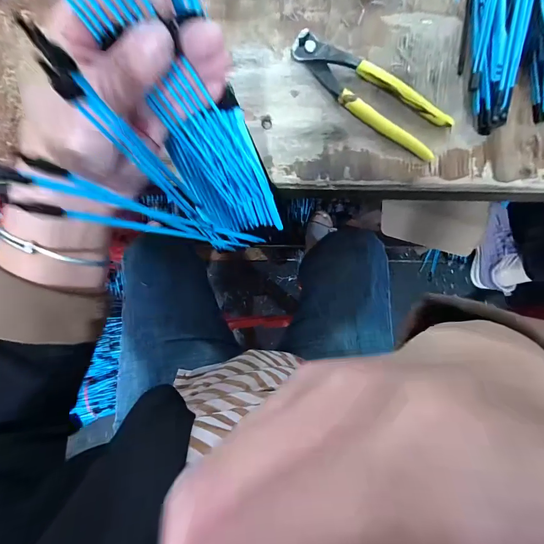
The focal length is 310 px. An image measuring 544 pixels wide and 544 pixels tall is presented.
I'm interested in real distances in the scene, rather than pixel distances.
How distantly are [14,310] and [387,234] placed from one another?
28.54 inches

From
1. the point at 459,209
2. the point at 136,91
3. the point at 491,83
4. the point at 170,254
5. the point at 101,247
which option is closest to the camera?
the point at 136,91

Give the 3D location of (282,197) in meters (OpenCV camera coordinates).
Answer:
(0.029, -0.200, 0.827)

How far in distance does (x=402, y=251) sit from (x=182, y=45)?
1.068 meters

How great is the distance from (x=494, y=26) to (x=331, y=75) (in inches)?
6.56

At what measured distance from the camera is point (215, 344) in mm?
460

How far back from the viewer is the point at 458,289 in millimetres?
1064

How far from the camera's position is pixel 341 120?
29.6 centimetres

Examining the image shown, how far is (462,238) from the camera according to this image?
753 mm

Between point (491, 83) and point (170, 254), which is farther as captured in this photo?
point (170, 254)

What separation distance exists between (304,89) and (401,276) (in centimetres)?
94.6

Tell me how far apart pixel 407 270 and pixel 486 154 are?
860mm

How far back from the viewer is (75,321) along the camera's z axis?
7.97 inches

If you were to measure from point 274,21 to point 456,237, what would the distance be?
2.154ft

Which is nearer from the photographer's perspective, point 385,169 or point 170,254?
point 385,169

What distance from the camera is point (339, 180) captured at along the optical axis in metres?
0.295

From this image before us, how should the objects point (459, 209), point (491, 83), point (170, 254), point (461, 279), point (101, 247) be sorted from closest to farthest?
point (101, 247)
point (491, 83)
point (170, 254)
point (459, 209)
point (461, 279)

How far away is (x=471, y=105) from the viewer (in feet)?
0.987

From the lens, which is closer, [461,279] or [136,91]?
[136,91]

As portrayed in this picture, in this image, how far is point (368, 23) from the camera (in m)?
0.304

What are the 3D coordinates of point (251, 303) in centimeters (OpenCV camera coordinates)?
(-7.0, 11.0, 106.9)

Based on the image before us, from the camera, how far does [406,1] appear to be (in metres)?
0.308

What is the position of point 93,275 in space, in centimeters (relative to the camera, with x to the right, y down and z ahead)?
(-12.0, 0.2, 20.6)
